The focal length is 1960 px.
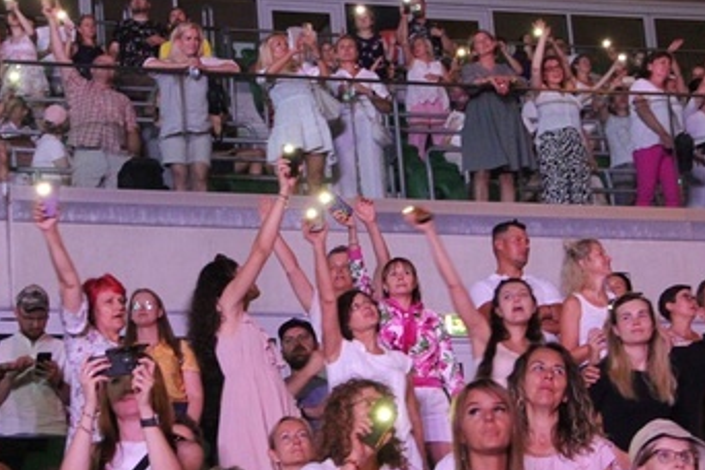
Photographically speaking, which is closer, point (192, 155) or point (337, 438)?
point (337, 438)

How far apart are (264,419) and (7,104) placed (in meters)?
4.25

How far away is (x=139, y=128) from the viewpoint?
12756 mm

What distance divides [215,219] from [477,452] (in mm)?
6888

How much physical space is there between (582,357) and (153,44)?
5638mm

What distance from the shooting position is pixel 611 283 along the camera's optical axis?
10.7 meters

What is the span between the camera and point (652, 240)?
45.5 ft

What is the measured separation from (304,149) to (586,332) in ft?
11.7

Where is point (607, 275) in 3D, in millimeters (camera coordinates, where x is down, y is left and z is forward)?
(210, -1331, 10249)

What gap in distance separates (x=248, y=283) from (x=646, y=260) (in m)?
5.31

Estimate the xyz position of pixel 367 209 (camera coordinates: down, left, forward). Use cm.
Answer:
(-13, -8, 978)

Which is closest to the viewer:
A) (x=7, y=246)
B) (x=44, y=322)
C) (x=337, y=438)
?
(x=337, y=438)

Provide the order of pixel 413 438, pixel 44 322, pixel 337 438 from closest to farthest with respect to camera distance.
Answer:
pixel 337 438, pixel 413 438, pixel 44 322

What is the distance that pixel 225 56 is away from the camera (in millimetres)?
17000

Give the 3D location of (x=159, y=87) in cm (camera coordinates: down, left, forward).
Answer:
(-96, 125, 1270)

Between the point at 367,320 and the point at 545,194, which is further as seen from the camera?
the point at 545,194

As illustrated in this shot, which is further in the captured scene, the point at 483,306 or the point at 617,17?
the point at 617,17

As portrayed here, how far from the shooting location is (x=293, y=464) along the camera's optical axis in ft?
26.3

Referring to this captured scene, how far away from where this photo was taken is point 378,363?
334 inches

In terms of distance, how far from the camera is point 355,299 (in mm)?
8639

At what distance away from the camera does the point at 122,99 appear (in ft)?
41.5

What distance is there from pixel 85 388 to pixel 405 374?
2.28m

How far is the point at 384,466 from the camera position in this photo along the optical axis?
278 inches
